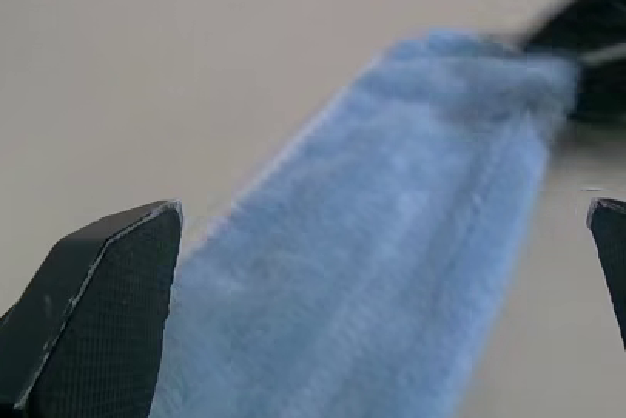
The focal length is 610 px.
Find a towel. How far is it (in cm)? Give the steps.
Pixel: (335, 309)
Edge pixels: (200, 247), (481, 349)
Size in the image = √((481 - 200)² + (349 - 247)²) = 299 px
Physical size ≈ 9.9 cm
Distance = focal length · physical size / size in the image = 610 · 9.9 / 299 = 20.2 cm
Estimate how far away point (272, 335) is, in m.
0.18
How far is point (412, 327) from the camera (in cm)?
18.5
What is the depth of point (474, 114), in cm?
27.3
